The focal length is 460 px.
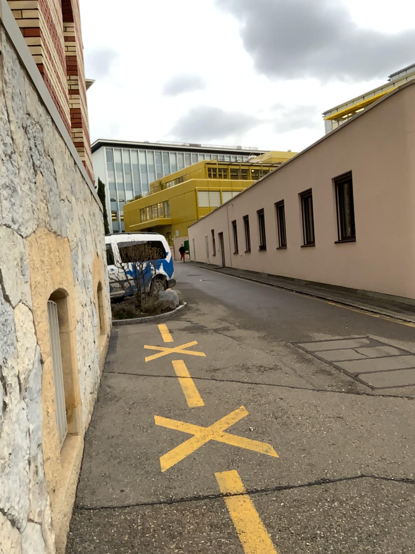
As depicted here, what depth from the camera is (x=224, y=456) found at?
123 inches

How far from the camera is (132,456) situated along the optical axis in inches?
124

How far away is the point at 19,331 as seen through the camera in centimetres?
169

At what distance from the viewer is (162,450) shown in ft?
10.6

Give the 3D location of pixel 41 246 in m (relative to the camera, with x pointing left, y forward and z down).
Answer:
(0.86, 2.41, -0.13)

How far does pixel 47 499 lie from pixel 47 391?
1.50 ft

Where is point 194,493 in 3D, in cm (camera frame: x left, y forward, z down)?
(7, 268, 129)

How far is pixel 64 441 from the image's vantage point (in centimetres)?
298

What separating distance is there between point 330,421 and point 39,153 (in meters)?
2.86

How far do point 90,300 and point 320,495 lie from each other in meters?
3.17

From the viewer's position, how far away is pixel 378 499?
8.38ft

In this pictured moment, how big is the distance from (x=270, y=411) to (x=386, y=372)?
64.9 inches

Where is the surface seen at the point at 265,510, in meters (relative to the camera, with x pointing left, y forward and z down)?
(-0.32, 2.49, 1.29)

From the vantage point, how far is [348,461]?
9.84 feet

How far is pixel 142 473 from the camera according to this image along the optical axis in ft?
9.61

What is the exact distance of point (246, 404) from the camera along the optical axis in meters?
4.13
